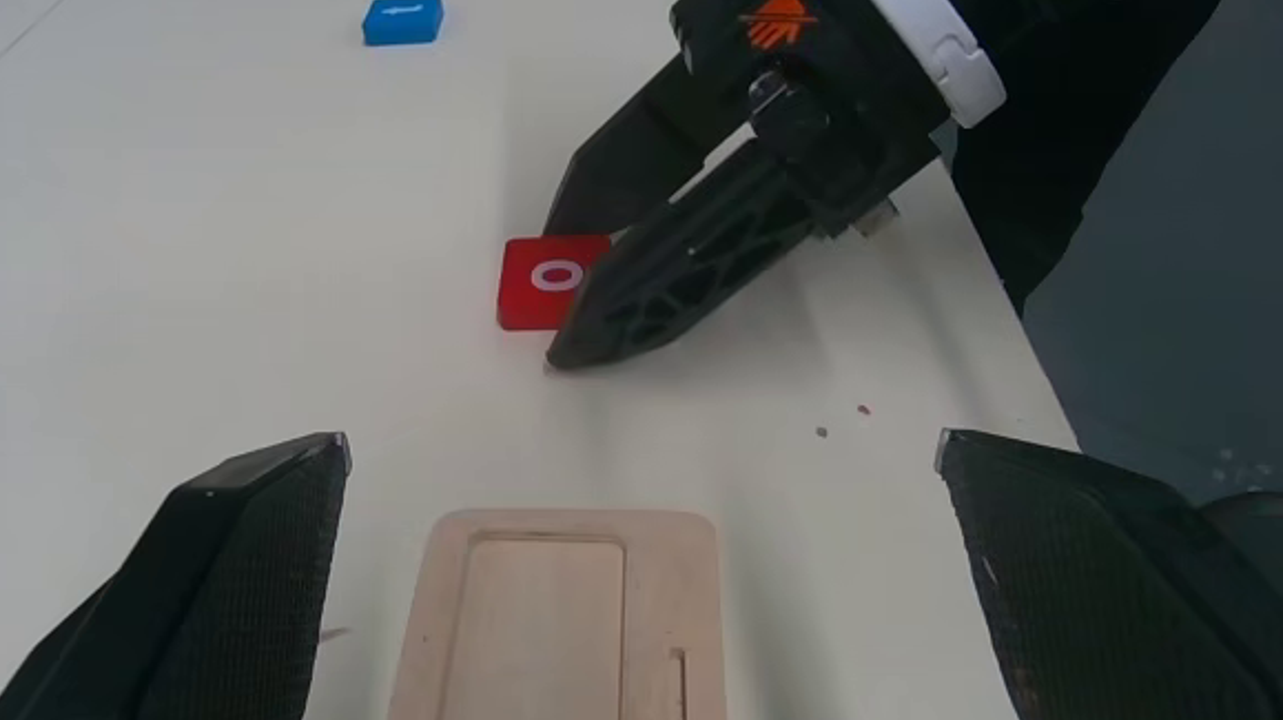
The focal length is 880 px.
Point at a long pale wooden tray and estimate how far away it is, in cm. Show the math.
Location: (561, 681)
Edges: (391, 708), (723, 708)
Size in the image = 723 − 391 = 332 px
Actual size ≈ 6.0 cm
Depth = focal length × actual size / size in the image = 880 × 6.0 / 332 = 15.9 cm
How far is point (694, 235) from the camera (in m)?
0.195
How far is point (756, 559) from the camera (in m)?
0.181
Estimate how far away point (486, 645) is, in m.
0.167
